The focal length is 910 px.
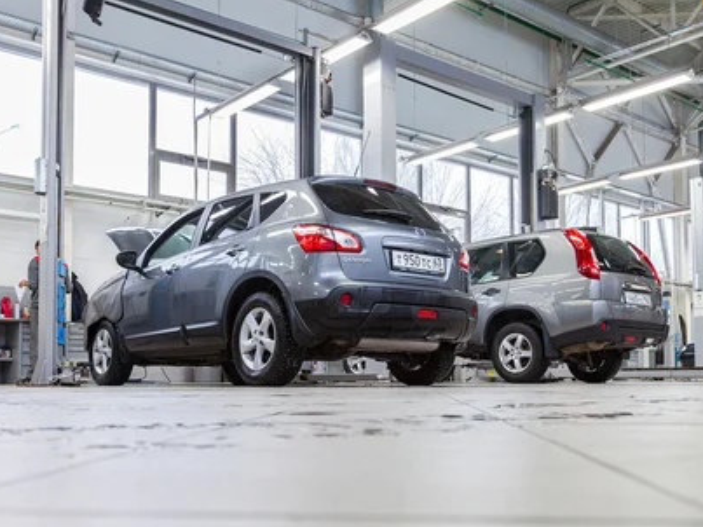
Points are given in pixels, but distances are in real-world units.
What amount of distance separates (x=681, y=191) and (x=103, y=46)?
52.8ft

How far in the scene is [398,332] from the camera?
5483 millimetres

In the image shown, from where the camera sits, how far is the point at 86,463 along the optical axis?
1330 millimetres

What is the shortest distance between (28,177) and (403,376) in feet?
29.2

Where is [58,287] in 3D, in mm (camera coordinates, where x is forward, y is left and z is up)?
(7464, 2425, -195)

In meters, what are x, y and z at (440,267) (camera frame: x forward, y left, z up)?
(5.75, -0.56, -0.03)

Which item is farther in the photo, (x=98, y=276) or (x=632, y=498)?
(x=98, y=276)

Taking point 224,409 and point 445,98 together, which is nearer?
point 224,409

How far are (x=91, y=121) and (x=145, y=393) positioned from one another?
11.2 m

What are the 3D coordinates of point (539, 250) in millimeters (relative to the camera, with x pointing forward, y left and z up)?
(8079, -1655, 116)

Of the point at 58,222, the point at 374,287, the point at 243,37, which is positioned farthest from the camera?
the point at 243,37

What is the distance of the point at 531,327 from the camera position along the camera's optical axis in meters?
8.06

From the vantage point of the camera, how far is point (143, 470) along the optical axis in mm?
1237

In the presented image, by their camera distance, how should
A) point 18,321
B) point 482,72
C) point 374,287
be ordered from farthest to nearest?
point 482,72 → point 18,321 → point 374,287

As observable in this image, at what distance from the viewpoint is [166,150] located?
15.6 metres

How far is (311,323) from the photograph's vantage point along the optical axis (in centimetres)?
529

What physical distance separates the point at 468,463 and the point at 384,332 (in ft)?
13.5

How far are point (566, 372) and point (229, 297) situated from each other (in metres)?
10.1

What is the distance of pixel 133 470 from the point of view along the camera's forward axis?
48.7 inches

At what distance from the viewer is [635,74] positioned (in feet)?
68.9

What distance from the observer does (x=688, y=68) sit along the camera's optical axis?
1314 cm

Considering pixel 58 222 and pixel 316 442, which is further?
pixel 58 222

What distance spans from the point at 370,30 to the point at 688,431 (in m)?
10.1
